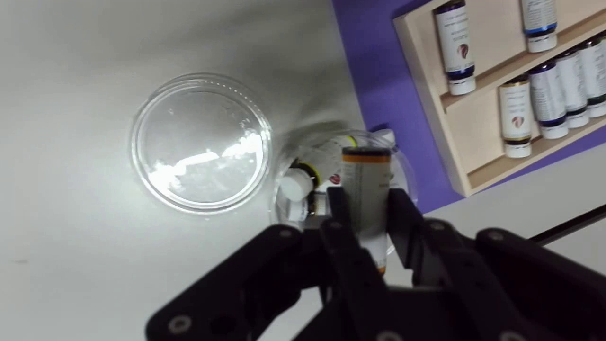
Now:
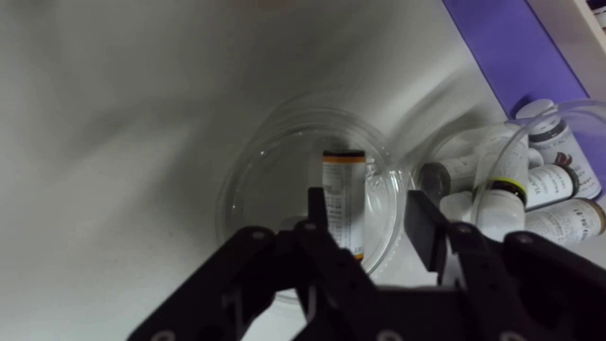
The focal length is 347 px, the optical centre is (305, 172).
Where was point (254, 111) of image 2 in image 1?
[181, 66]
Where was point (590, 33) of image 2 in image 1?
[430, 95]
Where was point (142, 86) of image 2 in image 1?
[106, 23]
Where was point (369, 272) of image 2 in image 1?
[231, 202]
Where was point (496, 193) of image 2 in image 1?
[297, 170]
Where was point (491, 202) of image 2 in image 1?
[290, 173]
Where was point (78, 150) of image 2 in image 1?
[52, 51]
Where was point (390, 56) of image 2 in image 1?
[290, 61]
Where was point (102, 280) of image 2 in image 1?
[45, 140]
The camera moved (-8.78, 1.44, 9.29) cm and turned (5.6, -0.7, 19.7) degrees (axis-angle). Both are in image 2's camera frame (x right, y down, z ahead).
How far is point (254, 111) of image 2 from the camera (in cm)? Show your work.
Match in image 1: (181, 66)
Lens distortion: small
With the camera's turn undone = (181, 66) rotated by (-5.6, 0.7, -19.7) degrees = (166, 148)
Parallax in x = 166 - 254 = -88 px
Pixels from centre = 166 - 305 = -139 px
Depth = (focal length × move right - pixels from centre × move ahead) / parallax = (347 × (-8.78) - (-139) × 9.29) / (-88) = (-3046.66 - (-1291.31)) / (-88) = -1755.35 / (-88) = 19.9 cm
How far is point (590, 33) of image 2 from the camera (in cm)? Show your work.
Match in image 1: (430, 95)
Lens distortion: small
With the camera's turn undone = (430, 95) rotated by (-5.6, 0.7, -19.7) degrees = (405, 92)
Parallax in x = 405 - 590 = -185 px
Pixels from centre = 405 - 305 = 100 px
Depth = (focal length × move right - pixels from centre × move ahead) / parallax = (347 × (-8.78) - 100 × 9.29) / (-185) = (-3046.66 - 929) / (-185) = -3975.66 / (-185) = 21.5 cm
